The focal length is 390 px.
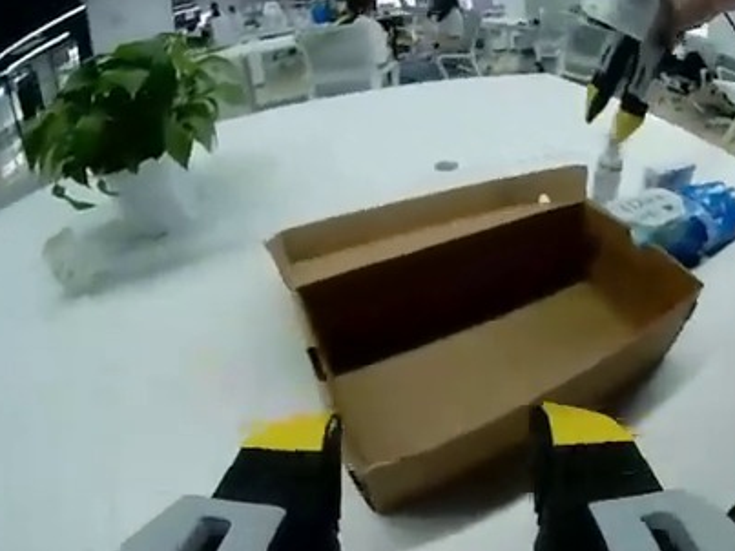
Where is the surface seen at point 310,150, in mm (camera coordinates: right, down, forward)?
(-115, -241, 726)

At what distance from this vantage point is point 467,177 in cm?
56.9

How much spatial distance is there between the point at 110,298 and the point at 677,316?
2.088ft

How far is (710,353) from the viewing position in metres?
0.26

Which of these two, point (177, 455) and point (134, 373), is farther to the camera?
point (134, 373)

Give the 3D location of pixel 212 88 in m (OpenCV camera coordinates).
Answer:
(-0.250, -0.278, 0.514)

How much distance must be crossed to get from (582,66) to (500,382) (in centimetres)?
314.4

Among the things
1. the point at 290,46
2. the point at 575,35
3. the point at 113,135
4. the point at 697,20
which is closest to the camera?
the point at 697,20

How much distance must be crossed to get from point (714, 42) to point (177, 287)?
550.8cm

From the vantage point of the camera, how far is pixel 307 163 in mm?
681

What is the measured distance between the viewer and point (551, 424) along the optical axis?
90 millimetres

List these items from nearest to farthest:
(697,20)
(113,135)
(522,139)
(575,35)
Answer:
(697,20) → (113,135) → (522,139) → (575,35)

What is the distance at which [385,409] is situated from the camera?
29.7 centimetres

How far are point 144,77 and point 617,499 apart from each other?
0.51m

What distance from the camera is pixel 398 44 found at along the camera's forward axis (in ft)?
11.23

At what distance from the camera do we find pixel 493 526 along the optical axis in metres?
0.21

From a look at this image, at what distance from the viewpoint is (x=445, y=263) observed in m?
0.32

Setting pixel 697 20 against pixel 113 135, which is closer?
pixel 697 20

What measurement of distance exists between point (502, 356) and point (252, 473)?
27.8cm

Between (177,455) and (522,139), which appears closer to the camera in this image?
(177,455)

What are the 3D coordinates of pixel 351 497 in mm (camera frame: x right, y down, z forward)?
(-17, 159, 247)

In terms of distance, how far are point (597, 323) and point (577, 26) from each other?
3111 millimetres

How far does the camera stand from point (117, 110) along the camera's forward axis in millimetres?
384
